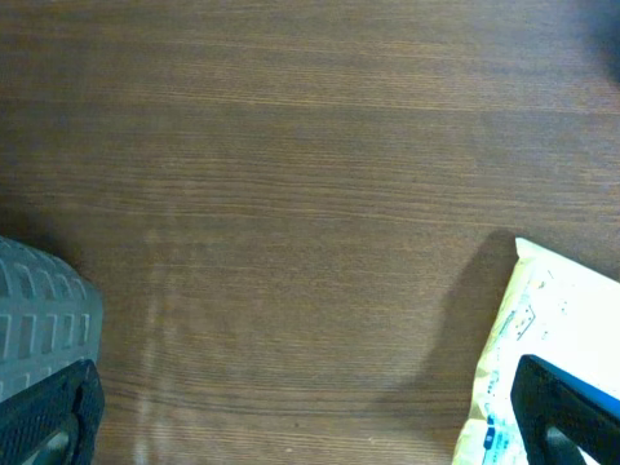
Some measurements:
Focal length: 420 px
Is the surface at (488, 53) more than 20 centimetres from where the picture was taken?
yes

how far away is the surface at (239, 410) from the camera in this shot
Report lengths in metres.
0.34 metres

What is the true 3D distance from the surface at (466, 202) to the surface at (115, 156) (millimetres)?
319 millimetres

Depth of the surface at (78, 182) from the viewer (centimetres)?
38 centimetres

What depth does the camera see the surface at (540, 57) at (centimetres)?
39 centimetres

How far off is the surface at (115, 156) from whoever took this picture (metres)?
0.38 metres

